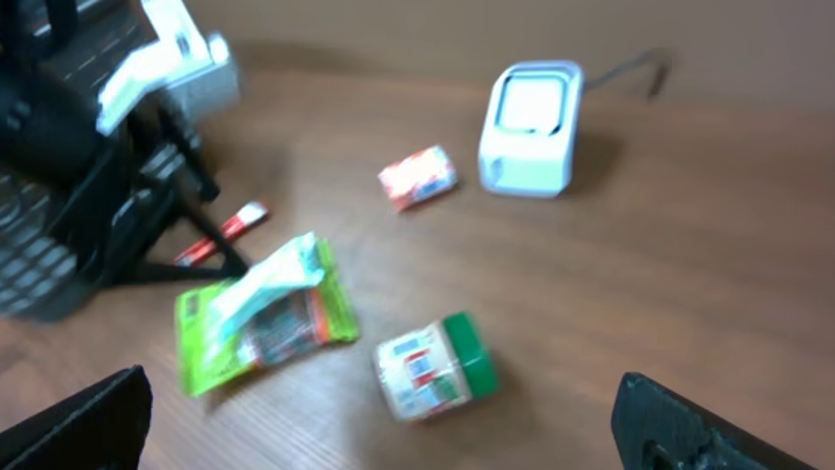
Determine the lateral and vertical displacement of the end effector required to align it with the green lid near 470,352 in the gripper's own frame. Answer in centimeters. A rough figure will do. right: 6cm, down: 17cm
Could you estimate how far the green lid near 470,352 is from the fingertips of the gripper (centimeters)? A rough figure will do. 28cm
